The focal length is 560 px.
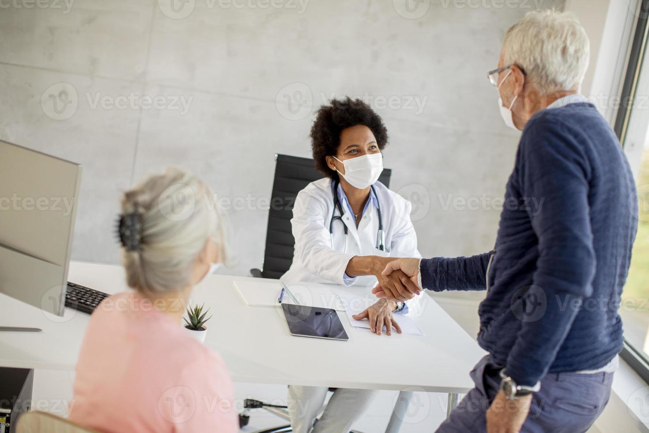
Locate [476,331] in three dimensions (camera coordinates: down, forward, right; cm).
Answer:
(85, 414, 112)

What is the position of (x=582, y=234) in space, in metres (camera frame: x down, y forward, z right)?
(0.04, 1.11, 0.51)

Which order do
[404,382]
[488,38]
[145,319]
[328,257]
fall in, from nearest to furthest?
1. [145,319]
2. [404,382]
3. [328,257]
4. [488,38]

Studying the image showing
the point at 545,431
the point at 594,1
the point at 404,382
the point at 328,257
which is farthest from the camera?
the point at 594,1

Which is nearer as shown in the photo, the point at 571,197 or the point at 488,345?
the point at 571,197

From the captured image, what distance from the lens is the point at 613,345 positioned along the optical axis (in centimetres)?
132

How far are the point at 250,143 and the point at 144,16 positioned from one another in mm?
1019

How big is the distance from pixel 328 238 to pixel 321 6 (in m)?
1.92

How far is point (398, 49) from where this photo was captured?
373 cm

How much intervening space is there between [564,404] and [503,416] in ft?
0.51

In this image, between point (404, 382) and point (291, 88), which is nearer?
point (404, 382)

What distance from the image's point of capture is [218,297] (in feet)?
6.53

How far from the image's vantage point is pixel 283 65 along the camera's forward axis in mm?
3648

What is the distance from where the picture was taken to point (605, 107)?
3125 millimetres

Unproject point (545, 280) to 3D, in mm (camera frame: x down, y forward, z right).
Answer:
(128, 1124, 443)

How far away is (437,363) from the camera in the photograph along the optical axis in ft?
5.64

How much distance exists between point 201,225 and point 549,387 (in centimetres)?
86

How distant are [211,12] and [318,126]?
140 centimetres

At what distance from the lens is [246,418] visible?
252 centimetres

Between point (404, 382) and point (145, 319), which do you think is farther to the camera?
point (404, 382)

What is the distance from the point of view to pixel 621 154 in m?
1.22

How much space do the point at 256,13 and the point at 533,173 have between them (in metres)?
2.81

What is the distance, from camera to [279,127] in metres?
3.73
